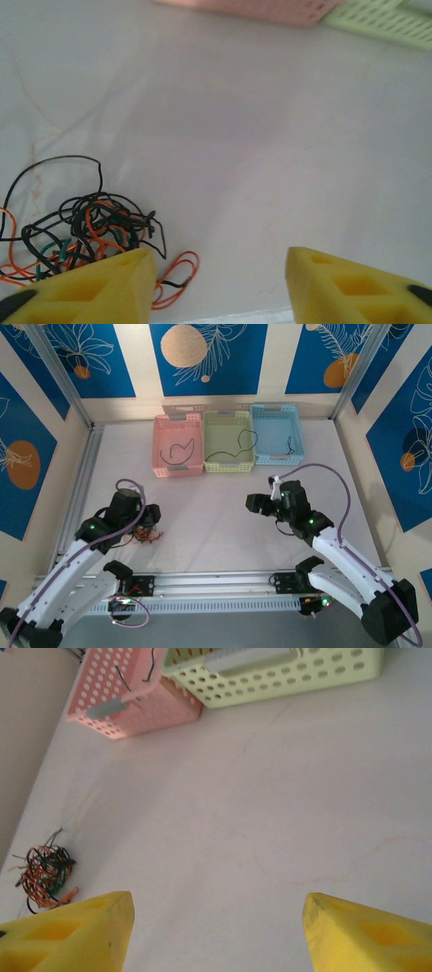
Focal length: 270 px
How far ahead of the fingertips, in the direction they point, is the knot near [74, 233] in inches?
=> 3.0
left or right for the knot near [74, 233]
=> left
